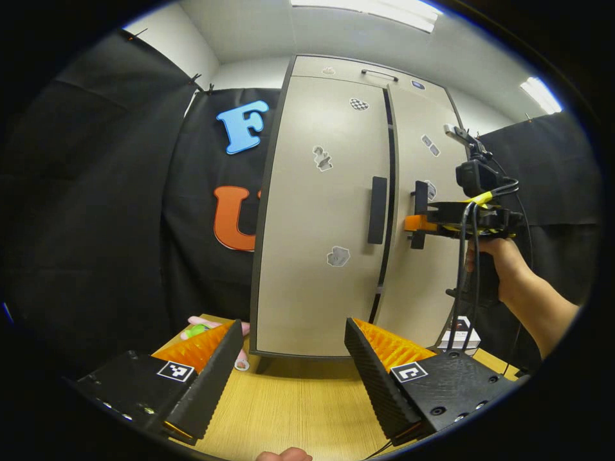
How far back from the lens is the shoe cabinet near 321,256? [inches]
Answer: 15.1 in
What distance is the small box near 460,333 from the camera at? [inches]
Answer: 17.8 in
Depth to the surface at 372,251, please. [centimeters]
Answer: 38.9 cm
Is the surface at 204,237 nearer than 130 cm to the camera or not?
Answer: yes
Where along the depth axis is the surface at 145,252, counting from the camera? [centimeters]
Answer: 57.8 cm
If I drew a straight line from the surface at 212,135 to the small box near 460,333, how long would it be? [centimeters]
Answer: 132.0 cm
